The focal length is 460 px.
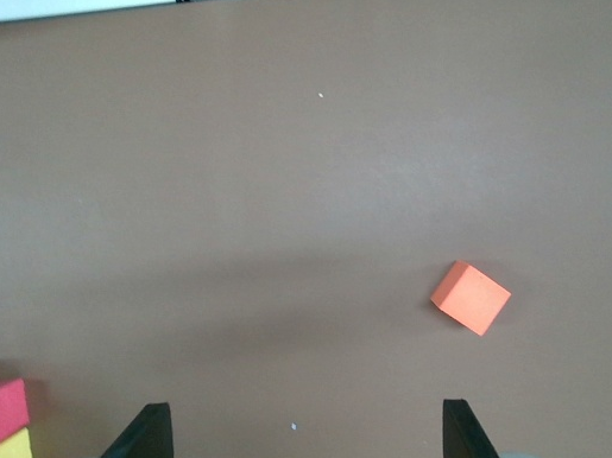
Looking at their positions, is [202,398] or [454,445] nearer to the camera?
[454,445]

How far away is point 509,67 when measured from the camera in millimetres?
562

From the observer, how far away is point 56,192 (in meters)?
0.617

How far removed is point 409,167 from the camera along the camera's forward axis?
0.576 meters

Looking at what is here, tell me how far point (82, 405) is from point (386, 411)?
1.322ft

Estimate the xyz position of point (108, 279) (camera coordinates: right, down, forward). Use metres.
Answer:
(-0.256, 0.066, 0.614)

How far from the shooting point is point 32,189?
62.0 cm

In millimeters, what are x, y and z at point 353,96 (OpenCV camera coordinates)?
(61, -166, 580)

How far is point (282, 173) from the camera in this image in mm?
591

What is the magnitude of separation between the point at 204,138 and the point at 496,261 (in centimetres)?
40.3

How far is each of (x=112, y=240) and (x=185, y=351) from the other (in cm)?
17.4

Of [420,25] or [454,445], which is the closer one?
[454,445]

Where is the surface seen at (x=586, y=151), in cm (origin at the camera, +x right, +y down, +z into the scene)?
(35.4, -9.9, 55.6)

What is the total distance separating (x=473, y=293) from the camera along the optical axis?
51.5 cm

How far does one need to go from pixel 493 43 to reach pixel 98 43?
50.0 cm

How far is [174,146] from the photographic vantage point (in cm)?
60.2

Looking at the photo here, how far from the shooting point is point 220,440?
0.607 meters

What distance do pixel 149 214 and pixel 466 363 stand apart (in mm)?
453

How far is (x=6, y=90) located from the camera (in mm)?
619

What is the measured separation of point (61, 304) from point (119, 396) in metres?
0.144

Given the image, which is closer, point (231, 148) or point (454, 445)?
point (454, 445)
